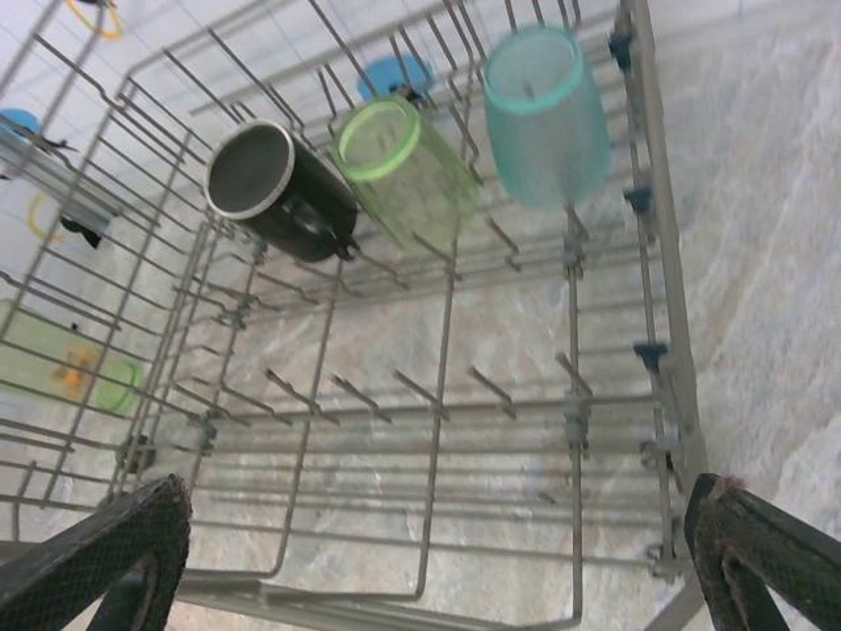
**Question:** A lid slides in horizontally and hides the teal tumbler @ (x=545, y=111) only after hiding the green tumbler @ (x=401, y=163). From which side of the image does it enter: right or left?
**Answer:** Left.

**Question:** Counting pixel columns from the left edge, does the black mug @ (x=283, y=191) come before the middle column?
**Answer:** Yes.

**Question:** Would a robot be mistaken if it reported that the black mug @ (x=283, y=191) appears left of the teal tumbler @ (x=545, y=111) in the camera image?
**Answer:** No.

